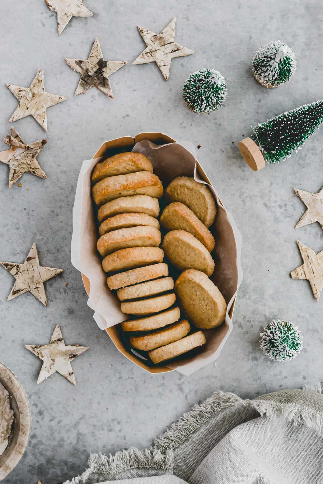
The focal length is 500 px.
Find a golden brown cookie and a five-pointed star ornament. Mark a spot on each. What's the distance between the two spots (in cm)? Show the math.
Golden brown cookie: at (127, 187), depth ≈ 38.8 cm
Five-pointed star ornament: at (56, 356), depth ≈ 43.3 cm
Difference in the image plane ≈ 15.6 cm
Depth difference = 43.3 - 38.8 = 4.5 cm
Total distance = sqrt(difference in the image plane^2 + depth difference^2) = sqrt(15.6^2 + 4.5^2) = 16.2 cm
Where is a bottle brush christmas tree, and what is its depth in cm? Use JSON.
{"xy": [274, 64], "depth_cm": 41.5}
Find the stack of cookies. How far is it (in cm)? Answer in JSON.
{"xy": [138, 256], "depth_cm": 38.0}
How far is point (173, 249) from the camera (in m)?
0.40
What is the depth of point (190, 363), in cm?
40.3
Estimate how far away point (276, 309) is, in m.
0.45
